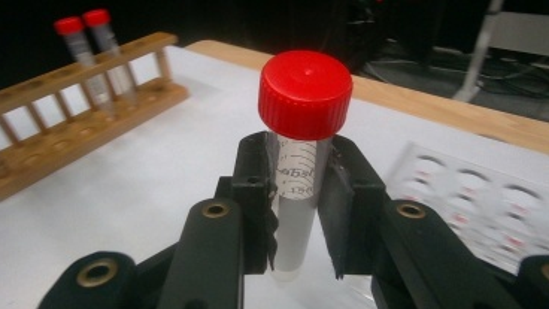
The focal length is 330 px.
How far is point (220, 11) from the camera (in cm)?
155.5
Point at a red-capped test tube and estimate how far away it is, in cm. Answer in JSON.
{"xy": [305, 78], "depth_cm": 6.1}
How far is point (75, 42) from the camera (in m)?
0.324
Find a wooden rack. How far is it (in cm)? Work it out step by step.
Pixel: (11, 169)
Endpoints: (55, 70), (85, 152)
Size in pixels = sqrt((85 - 55)**2 + (152 - 70)**2) = 87 px
Physical size ~ 9.0 cm
Depth = focal length * physical size / size in pixels = 330 * 9.0 / 87 = 34.1 cm
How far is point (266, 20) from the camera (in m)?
1.560
